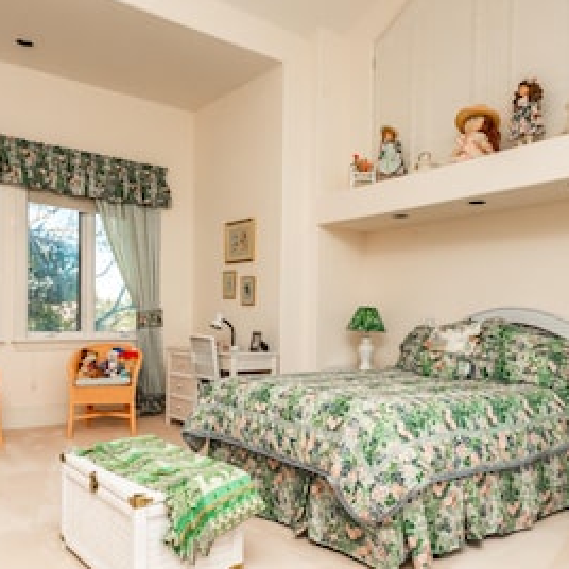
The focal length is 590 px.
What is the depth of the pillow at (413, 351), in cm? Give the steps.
Opposite edges: (421, 324), (408, 371)
True size ~ 35.3 cm
Apparent size = sqrt((421 - 408)**2 + (371 - 324)**2) = 49 px
Depth = focal length * true size / apparent size = 590 * 35.3 / 49 = 425.0 cm
